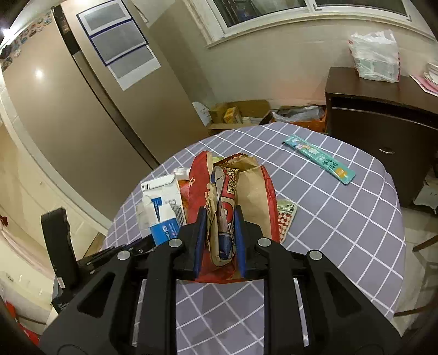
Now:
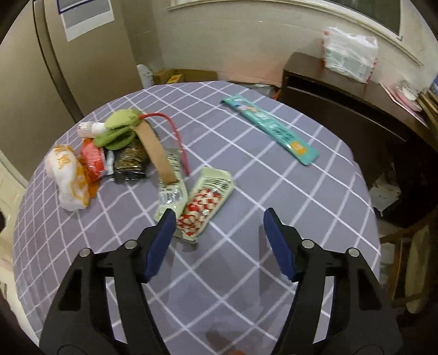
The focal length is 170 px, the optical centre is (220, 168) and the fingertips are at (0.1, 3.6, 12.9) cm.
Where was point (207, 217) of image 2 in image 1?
[286, 230]
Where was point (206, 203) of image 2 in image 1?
[284, 222]
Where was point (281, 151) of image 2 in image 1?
[328, 177]
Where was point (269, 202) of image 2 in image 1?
[321, 214]
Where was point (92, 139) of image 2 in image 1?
[187, 181]
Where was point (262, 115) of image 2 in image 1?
[314, 150]
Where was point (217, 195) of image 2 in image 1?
[288, 215]
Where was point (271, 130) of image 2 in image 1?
[320, 161]
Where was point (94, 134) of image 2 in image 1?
[188, 177]
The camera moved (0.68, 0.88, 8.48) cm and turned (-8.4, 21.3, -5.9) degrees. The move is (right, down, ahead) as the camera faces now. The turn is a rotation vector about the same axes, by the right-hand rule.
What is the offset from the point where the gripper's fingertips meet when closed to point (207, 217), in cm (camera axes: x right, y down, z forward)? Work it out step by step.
In image 1: (286, 230)
Lens distortion: too large to triangulate
Depth: about 13.3 cm
Right of the camera = (x - centre x) * depth / focal length = (207 - 220) * 13.3 / 170 = -1.0 cm
Down from the camera = (y - centre y) * depth / focal length = (217 - 168) * 13.3 / 170 = 3.8 cm
From the fingertips = (right, down, depth) - fingertips = (-1.0, 3.8, 13.3) - (0.1, 3.6, 12.9) = (-1.1, 0.2, 0.4) cm
Would closing now pinch that exact spot? yes
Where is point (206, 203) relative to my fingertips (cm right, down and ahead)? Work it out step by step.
In image 1: (284, 222)
Lens distortion: too large to triangulate
Depth: about 13.6 cm
Right of the camera = (x - centre x) * depth / focal length = (206 - 220) * 13.6 / 170 = -1.1 cm
Down from the camera = (y - centre y) * depth / focal length = (203 - 168) * 13.6 / 170 = 2.8 cm
From the fingertips = (right, down, depth) - fingertips = (-1.1, 2.8, 13.6) - (0.1, 3.6, 12.9) = (-1.2, -0.8, 0.7) cm
Would closing now pinch that exact spot? maybe
